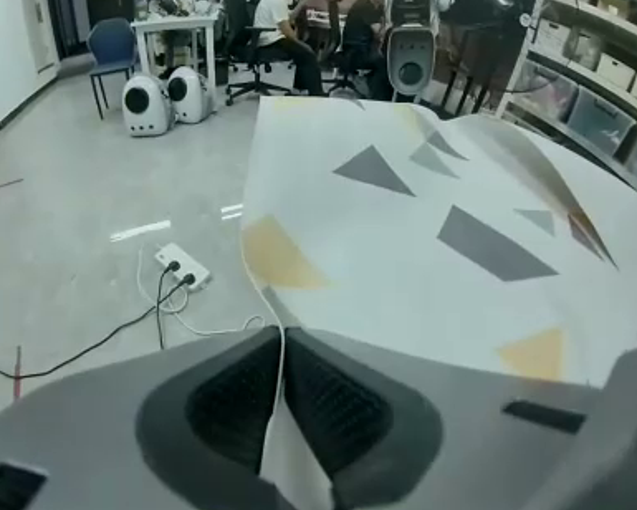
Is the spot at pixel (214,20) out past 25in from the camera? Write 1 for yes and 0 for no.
1

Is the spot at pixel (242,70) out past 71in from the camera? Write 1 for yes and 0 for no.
1

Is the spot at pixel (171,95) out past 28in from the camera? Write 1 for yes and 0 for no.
1

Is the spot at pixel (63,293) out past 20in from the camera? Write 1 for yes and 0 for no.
1

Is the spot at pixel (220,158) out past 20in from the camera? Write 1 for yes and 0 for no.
1

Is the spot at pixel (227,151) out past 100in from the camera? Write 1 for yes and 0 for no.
0

